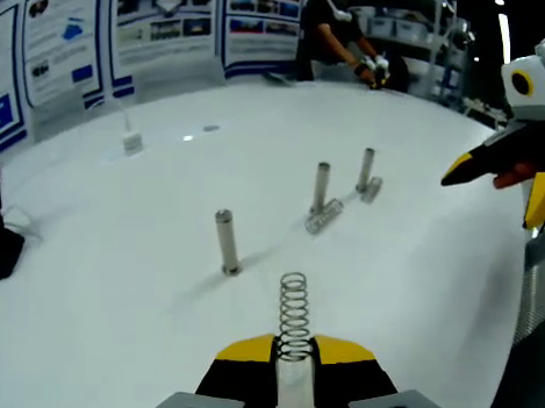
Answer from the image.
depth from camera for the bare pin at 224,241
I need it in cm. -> The depth is 17.2 cm.
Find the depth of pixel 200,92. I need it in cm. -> It's roughly 95.0 cm from the lens.
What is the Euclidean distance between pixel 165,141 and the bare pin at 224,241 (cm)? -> It comes to 36.6 cm.
